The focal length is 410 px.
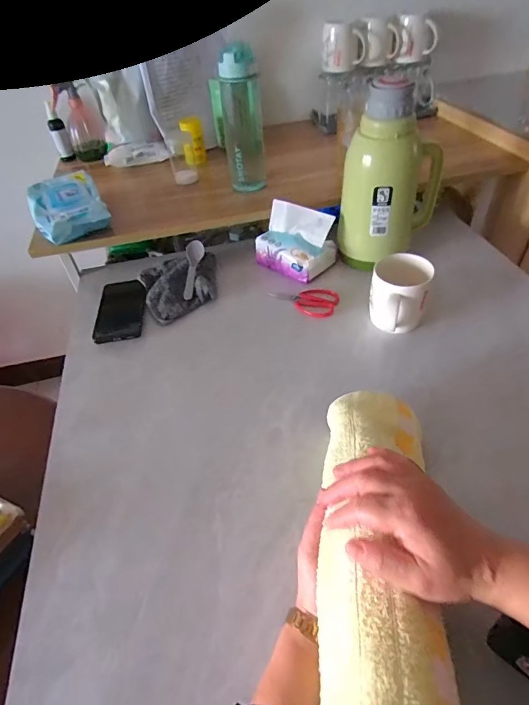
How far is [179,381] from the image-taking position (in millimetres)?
604

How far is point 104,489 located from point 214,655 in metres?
0.216

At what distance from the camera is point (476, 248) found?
741 millimetres

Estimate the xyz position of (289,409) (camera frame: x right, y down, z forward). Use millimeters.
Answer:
(33, 77, 552)

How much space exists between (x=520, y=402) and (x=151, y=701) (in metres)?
0.507

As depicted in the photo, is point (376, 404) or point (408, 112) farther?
point (408, 112)

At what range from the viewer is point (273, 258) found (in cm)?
74.1

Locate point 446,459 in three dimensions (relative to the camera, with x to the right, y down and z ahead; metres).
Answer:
(0.217, 0.127, 0.493)

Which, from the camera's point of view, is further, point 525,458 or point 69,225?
point 69,225

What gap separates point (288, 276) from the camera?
29.17 inches

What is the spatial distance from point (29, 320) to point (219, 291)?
98.8 cm

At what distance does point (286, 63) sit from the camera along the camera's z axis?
1019mm

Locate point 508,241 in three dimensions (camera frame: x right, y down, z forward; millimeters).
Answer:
(524, -238, 886)

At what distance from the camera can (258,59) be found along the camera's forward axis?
1062 millimetres

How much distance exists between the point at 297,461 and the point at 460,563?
0.228 meters

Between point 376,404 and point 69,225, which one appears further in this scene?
point 69,225

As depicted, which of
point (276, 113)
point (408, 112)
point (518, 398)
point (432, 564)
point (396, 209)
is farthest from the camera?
point (276, 113)

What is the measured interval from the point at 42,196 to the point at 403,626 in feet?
2.729

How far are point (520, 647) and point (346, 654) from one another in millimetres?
146

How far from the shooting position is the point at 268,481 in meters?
0.485

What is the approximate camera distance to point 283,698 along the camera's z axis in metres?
0.301

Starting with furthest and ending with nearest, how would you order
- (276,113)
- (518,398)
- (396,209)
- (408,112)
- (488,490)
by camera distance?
(276,113) > (396,209) > (408,112) > (518,398) > (488,490)

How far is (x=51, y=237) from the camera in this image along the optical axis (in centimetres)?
69.6
